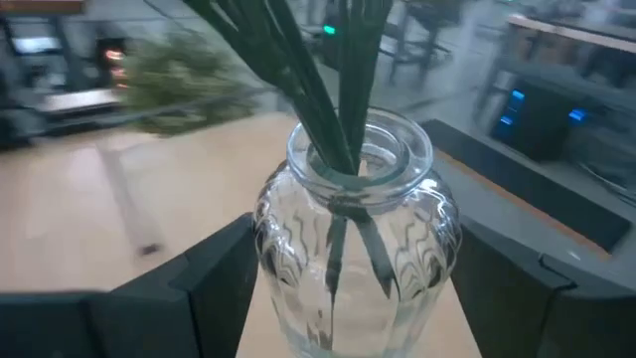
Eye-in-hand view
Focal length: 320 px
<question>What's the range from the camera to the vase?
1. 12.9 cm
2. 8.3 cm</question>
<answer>2</answer>
